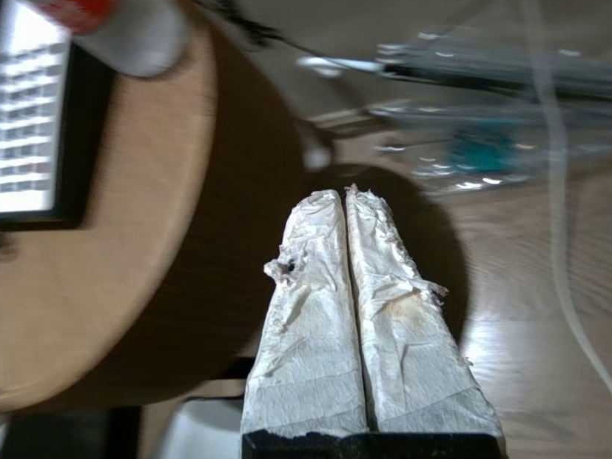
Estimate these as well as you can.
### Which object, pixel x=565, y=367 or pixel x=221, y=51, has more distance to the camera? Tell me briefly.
Of pixel x=565, y=367 and pixel x=221, y=51, the more remote from the camera is pixel x=565, y=367.

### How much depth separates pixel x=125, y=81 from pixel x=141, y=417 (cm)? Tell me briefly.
Pixel x=141, y=417 sits deeper in the scene than pixel x=125, y=81, by 59.1 centimetres.

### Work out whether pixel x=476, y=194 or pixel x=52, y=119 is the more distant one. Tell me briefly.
In this photo, of pixel x=476, y=194 and pixel x=52, y=119, the more distant one is pixel x=476, y=194.

